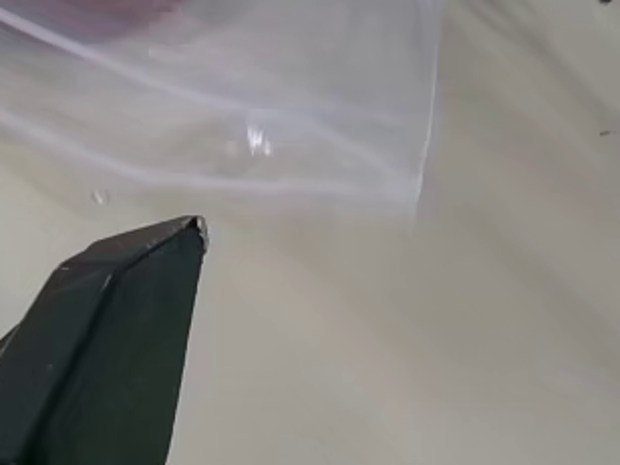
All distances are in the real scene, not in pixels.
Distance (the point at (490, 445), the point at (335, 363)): 4.6 centimeters
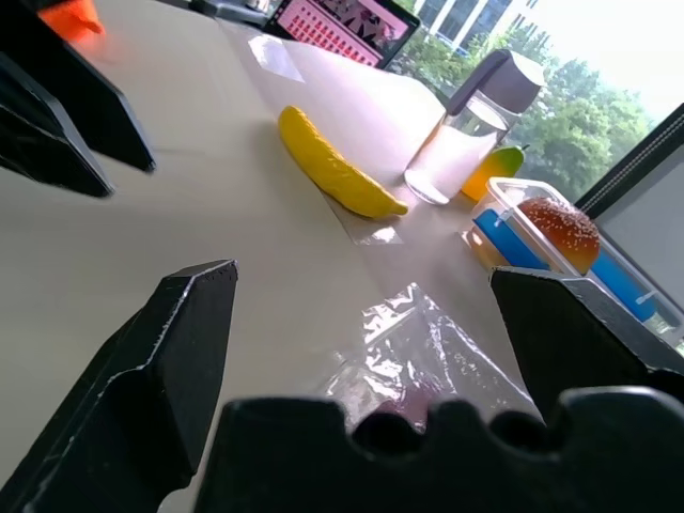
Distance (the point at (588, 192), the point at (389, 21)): 43.1 centimeters
